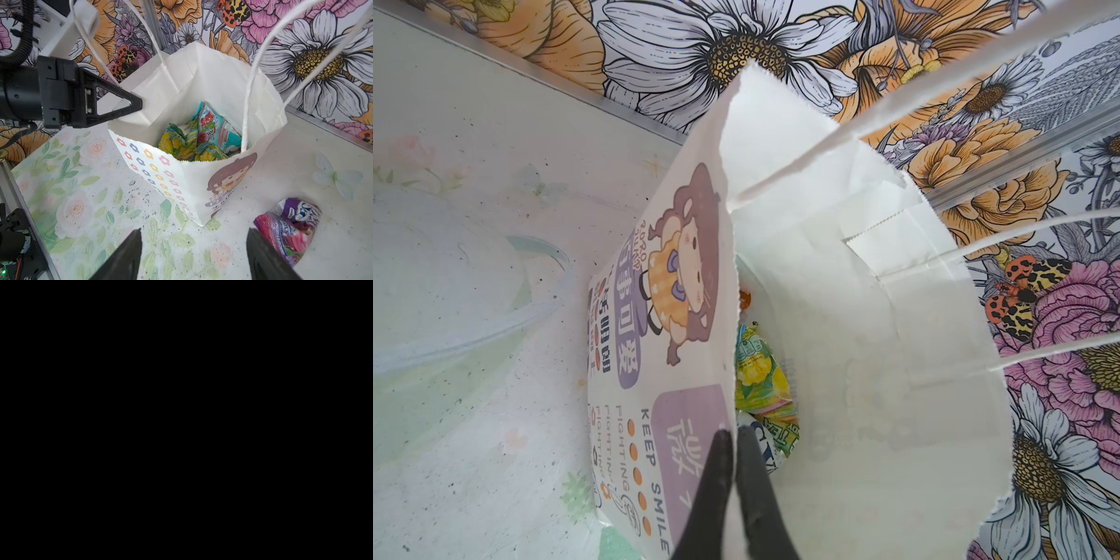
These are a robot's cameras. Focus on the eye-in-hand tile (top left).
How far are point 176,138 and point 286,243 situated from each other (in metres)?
0.272

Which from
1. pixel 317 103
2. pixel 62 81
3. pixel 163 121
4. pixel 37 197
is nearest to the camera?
pixel 62 81

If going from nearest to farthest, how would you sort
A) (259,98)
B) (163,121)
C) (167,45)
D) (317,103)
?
(259,98), (163,121), (317,103), (167,45)

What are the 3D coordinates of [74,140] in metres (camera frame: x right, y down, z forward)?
(-0.388, 0.001, 0.566)

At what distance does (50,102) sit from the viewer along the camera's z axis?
0.164 meters

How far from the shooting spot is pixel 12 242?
36.6 cm

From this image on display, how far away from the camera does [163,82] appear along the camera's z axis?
256 millimetres

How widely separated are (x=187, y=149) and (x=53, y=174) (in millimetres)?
467

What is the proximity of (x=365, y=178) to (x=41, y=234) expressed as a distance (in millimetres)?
830

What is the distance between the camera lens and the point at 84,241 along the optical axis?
15.44 inches

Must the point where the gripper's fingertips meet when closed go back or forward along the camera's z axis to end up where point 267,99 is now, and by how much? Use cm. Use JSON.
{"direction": "forward", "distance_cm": 10.2}

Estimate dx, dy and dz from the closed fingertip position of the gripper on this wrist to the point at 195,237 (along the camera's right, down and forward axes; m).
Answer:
(0.019, 0.155, 0.261)

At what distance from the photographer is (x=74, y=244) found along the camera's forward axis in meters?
0.393

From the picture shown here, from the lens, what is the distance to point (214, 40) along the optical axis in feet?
1.816

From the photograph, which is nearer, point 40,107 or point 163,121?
point 40,107

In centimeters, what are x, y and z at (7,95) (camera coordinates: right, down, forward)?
(-17.6, -4.2, 16.8)

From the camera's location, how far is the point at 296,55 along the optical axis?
40.2 centimetres

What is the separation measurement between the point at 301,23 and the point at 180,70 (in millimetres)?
320

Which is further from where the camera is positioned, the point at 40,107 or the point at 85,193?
the point at 85,193

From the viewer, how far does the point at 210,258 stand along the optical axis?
12.89 inches

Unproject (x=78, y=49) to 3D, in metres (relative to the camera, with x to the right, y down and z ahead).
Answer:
(-0.370, -0.290, 0.576)

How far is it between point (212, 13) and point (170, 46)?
0.308 metres

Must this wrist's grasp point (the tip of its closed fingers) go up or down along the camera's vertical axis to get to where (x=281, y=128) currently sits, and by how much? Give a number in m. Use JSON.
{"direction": "up", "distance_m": 0.066}

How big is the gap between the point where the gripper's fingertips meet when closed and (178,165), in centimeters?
7.7

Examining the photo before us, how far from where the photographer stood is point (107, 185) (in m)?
0.457

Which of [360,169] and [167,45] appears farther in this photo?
[167,45]

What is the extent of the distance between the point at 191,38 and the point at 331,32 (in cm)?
44.4
